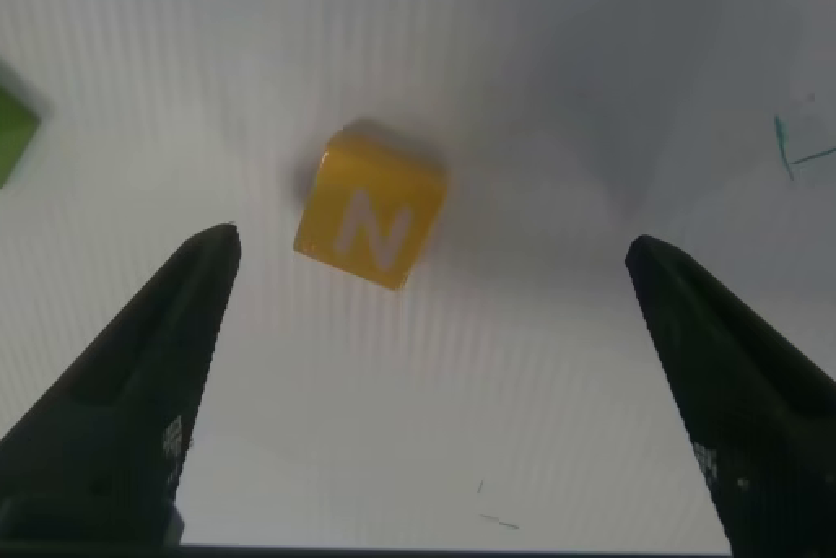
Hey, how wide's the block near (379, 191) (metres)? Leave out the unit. 0.029
